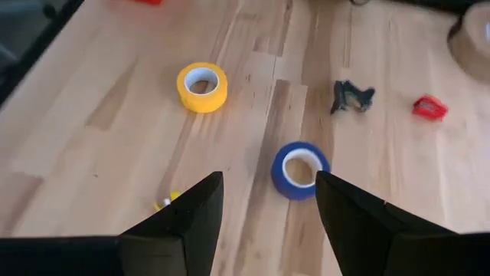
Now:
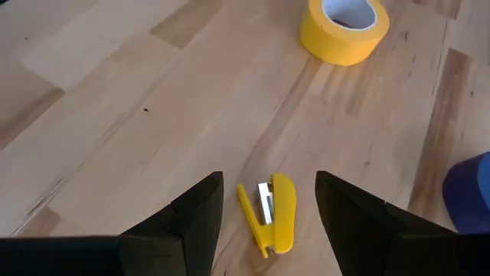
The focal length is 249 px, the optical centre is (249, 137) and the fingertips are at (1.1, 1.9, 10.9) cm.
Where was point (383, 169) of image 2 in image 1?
[238, 170]
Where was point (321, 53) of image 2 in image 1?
[194, 108]
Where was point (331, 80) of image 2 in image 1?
[203, 123]
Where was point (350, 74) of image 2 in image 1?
[215, 116]
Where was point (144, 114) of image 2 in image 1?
[95, 178]
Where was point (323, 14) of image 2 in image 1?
[186, 89]
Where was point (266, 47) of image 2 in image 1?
[160, 112]
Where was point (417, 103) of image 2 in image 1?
[257, 124]
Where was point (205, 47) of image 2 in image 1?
[122, 124]
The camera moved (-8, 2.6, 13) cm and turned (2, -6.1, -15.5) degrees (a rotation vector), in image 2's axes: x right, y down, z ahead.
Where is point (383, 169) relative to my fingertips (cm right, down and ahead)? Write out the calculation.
Match in image 1: (238, 170)
Lens distortion: small
Corrected for the turn = (238, 170) rotated by (-2, 6.1, 15.5) degrees = (255, 178)
Disparity in x = 255 - 383 = -128 px
Pixels from centre = 255 - 249 = 6 px
Depth = (focal length * move right - pixels from centre * move ahead) / disparity = (249 * (-8) - 6 * 13) / (-128) = (-1992 - 78) / (-128) = -2070 / (-128) = 16.2 cm
Right of the camera = (x - centre x) * depth / focal length = (383 - 249) * 16.2 / 249 = 8.7 cm
Down from the camera = (y - centre y) * depth / focal length = (169 - 137) * 16.2 / 249 = 2.1 cm
From the fingertips = (right, down, depth) - fingertips = (8.7, 2.1, 16.2) - (1.1, 1.9, 10.9) = (7.6, 0.2, 5.3) cm
Would closing now pinch that exact spot? no
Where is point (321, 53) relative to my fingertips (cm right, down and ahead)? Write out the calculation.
Match in image 1: (194, 108)
Lens distortion: small
Corrected for the turn = (194, 108) rotated by (-2, 6.1, 15.5) degrees = (229, 107)
Disparity in x = 229 - 321 = -92 px
Pixels from centre = 229 - 249 = -20 px
Depth = (focal length * move right - pixels from centre * move ahead) / disparity = (249 * (-8) - (-20) * 13) / (-92) = (-1992 - (-260)) / (-92) = -1732 / (-92) = 18.8 cm
Right of the camera = (x - centre x) * depth / focal length = (321 - 249) * 18.8 / 249 = 5.4 cm
Down from the camera = (y - centre y) * depth / focal length = (53 - 137) * 18.8 / 249 = -6.3 cm
From the fingertips = (right, down, depth) - fingertips = (5.4, -6.3, 18.8) - (1.1, 1.9, 10.9) = (4.3, -8.2, 7.9) cm
Would closing now pinch that exact spot? no
